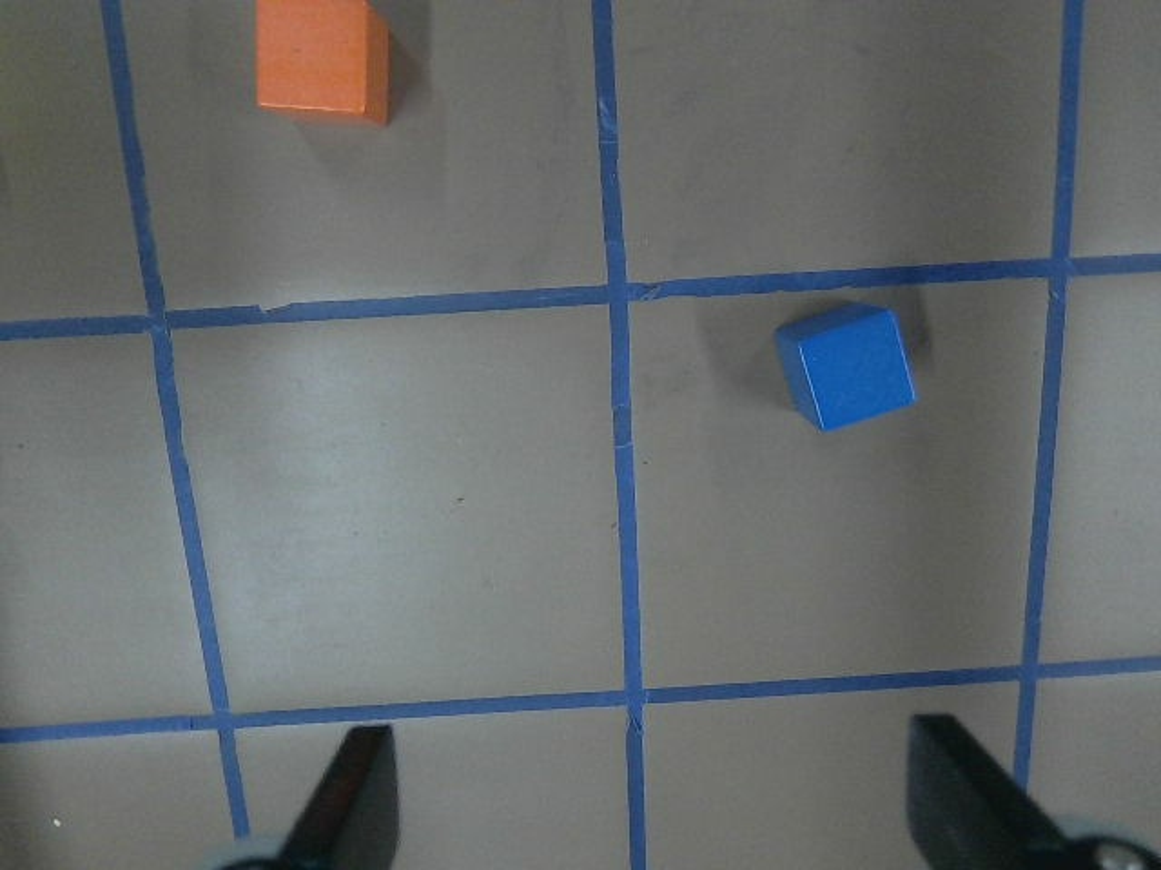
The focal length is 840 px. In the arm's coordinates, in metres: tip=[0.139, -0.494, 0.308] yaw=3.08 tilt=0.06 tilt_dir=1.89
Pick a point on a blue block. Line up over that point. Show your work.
Blue block: pixel (844, 357)
Going straight down, the gripper lands at: (597, 451)
Gap right in the picture ≈ 0.119 m
Gap up in the picture ≈ 0.053 m
Picture right, in the arm's axes = (cos(yaw), sin(yaw)) = (cos(3.08), sin(3.08)) = (-0.998, 0.062)
Picture up, in the arm's axes = (-sin(yaw), cos(yaw)) = (-0.062, -0.998)
Move = gap right * picture right + gap up * picture up = 0.119 * (-0.998, 0.062) + 0.053 * (-0.062, -0.998) = (-0.122, -0.046) m
Target = tip + move = (0.139, -0.494) + (-0.122, -0.046) = (0.017, -0.540) m
Length of the move = sqrt((-0.122)^2 + (-0.046)^2) = 0.130 m
Already lined up (within 0.02 m)? 0.130 >= 0.02, so no
